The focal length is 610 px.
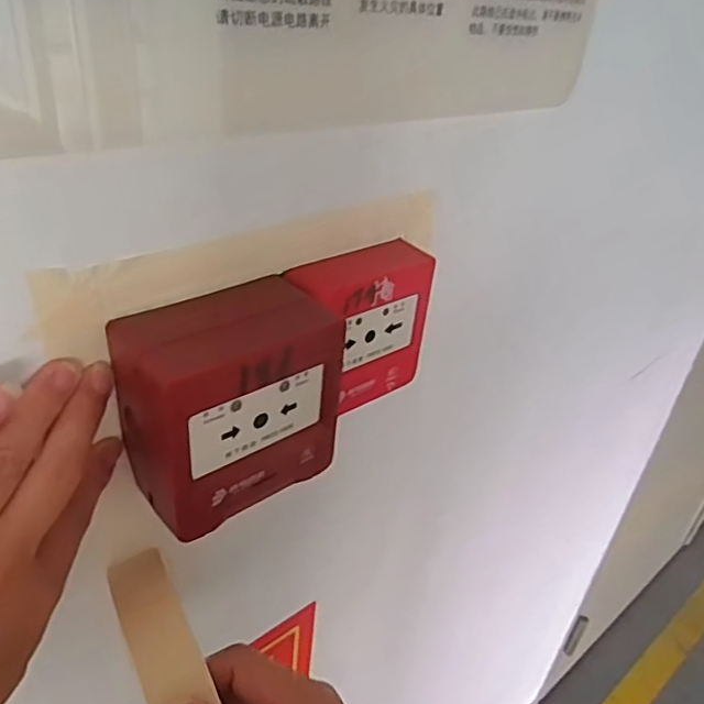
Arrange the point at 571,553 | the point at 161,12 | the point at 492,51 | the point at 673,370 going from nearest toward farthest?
the point at 161,12, the point at 492,51, the point at 673,370, the point at 571,553

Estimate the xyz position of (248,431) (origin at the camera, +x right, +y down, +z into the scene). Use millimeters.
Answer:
(-45, 35, 267)

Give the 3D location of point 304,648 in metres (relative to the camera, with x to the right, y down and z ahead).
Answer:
(-0.040, 0.246, 0.508)

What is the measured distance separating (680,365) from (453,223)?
0.454m

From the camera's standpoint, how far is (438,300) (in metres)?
1.238

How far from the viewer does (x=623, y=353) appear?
3.561 ft

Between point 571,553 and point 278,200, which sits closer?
point 278,200

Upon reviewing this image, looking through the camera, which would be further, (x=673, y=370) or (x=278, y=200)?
(x=673, y=370)

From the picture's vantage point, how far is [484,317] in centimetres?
120.9

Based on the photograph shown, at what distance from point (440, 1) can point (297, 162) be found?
103 mm

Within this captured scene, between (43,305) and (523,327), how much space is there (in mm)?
1048

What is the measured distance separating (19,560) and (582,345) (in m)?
1.067

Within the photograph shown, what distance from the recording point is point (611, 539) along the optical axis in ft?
4.190

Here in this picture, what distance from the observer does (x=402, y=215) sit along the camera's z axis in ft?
1.156

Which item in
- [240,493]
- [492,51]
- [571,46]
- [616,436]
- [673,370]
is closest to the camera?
[240,493]

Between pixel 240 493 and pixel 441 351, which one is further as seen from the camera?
pixel 441 351

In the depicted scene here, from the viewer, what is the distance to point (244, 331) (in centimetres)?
25.3

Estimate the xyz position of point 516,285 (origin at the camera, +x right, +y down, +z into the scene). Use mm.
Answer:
(307, -124, 1157)

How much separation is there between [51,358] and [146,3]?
0.135 m

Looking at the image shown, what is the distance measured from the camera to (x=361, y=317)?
326 mm

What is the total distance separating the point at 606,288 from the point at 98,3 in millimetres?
1018

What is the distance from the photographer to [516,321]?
1.185 metres

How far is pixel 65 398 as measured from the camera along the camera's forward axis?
24.1 cm
